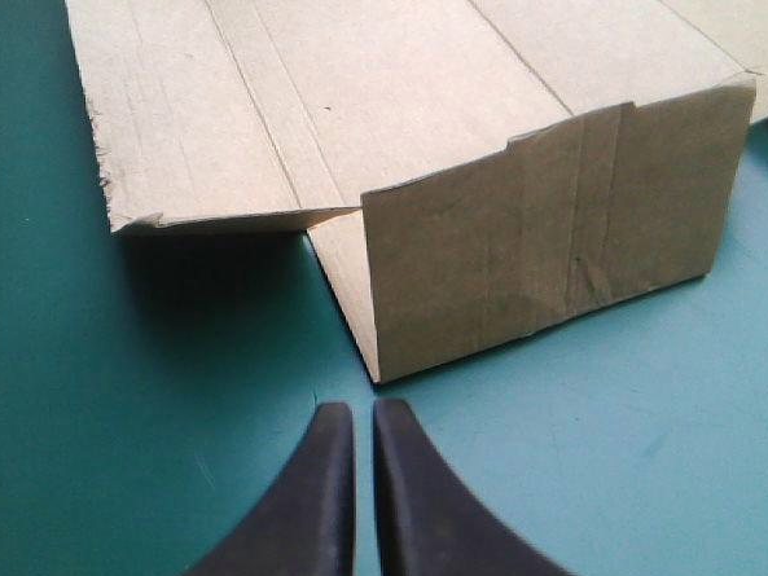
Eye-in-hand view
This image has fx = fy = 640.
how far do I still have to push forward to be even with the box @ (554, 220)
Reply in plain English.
Around 14.9 cm to go.
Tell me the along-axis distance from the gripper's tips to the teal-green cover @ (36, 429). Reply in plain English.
Looks like 14.1 cm.
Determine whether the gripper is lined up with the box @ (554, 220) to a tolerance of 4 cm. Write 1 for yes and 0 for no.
0
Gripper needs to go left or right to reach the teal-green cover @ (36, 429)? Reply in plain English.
Left!
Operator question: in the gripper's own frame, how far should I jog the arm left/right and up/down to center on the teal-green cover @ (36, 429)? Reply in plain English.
It's 13.9 cm left and 8.9 cm down in the gripper's frame.
